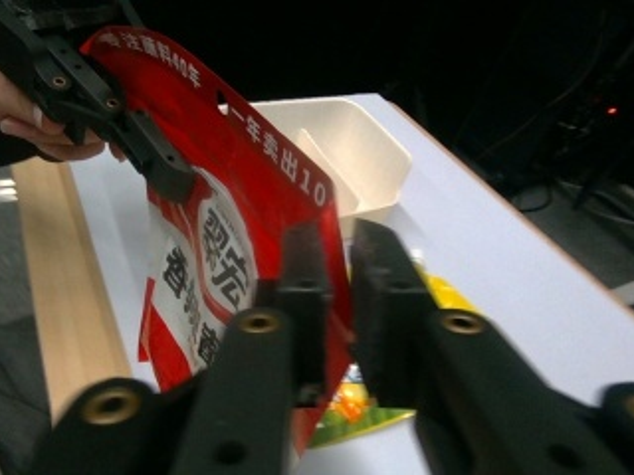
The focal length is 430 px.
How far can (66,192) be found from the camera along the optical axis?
0.440 metres

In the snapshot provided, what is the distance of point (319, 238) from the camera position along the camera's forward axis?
3.71 inches

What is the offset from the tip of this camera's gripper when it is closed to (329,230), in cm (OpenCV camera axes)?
(0.0, -0.8, -1.6)

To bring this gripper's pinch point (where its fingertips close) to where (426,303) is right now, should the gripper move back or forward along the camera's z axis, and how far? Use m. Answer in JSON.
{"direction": "back", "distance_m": 0.037}

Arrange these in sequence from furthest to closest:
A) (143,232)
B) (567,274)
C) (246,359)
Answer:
1. (567,274)
2. (143,232)
3. (246,359)

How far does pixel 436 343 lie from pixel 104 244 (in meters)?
0.388

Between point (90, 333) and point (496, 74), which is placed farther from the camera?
point (496, 74)

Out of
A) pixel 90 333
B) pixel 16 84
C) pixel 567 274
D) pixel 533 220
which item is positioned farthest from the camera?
pixel 533 220

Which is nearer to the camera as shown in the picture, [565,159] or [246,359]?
[246,359]

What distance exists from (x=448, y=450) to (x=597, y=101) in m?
2.261

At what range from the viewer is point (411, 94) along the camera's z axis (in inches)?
66.08

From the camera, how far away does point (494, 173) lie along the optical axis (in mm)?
1787

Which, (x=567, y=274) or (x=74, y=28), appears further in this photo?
(x=567, y=274)

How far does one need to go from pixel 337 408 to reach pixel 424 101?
158.4cm

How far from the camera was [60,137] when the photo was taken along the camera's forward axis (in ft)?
0.740

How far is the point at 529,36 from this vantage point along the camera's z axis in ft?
4.538

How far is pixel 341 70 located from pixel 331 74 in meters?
0.040

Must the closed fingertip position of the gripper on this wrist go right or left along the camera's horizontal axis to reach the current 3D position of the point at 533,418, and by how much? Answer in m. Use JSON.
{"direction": "right", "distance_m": 0.023}

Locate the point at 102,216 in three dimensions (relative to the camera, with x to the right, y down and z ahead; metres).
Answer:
(-0.211, -0.020, 0.411)

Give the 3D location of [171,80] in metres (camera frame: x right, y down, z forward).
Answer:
(-0.059, -0.064, 0.170)

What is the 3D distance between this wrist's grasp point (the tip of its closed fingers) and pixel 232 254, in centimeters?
6.2

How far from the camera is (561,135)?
1.765 metres

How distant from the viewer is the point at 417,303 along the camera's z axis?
7.5 cm

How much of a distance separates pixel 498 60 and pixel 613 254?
88.3cm

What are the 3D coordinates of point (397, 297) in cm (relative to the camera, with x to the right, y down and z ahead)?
(1.4, 1.0, 7.5)

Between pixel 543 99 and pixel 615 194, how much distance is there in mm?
845

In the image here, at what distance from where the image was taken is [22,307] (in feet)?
3.217
